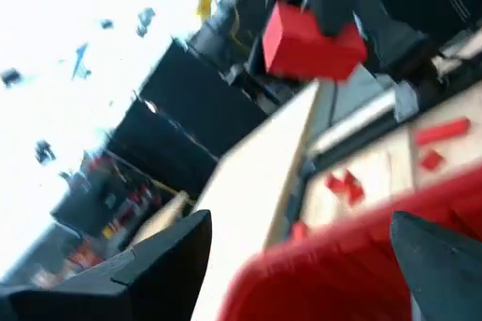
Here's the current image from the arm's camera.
**Question:** How far up or down in the gripper frame must the TCP shift to be aligned with the red block at (x=305, y=55)?
Options: 5.9 centimeters down | 5.9 centimeters up
**Answer:** 5.9 centimeters up

**Question:** Estimate how much forward motion is left before the fingertips come level with the red block at (x=305, y=55).
Options: 11.3 centimeters | 6.8 centimeters
**Answer:** 11.3 centimeters

**Question:** how far left or right do the fingers have to go to be in line with the red block at (x=305, y=55)
Give it in cm.
**Answer:** 1.0 centimeters to the right

